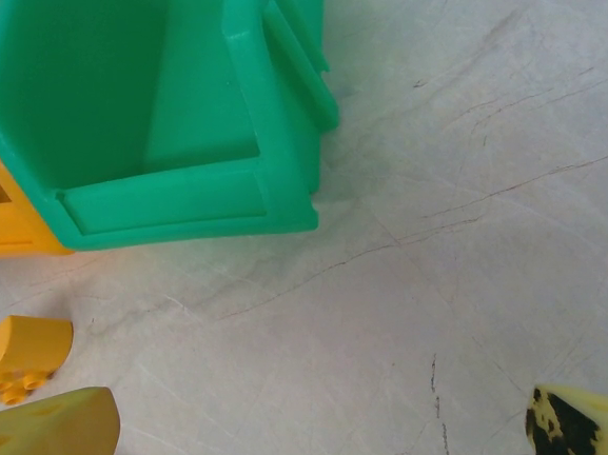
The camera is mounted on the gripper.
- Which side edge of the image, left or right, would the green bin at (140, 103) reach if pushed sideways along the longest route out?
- right
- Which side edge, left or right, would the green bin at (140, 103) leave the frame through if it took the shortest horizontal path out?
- left
